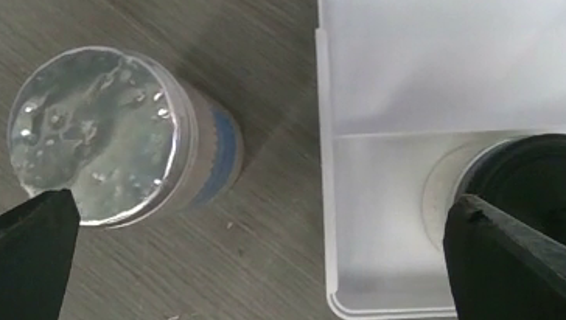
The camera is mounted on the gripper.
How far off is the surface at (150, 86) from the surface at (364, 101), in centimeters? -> Best guess: 16.2 centimeters.
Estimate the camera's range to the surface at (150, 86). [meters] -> About 0.206 meters.
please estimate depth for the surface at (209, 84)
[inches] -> The camera is 14.0 inches from the surface at (209, 84).
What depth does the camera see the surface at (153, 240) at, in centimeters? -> It's roughly 35.6 centimeters from the lens.
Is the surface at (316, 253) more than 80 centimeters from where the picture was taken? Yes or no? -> No
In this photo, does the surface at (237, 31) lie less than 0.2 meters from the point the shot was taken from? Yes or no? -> No
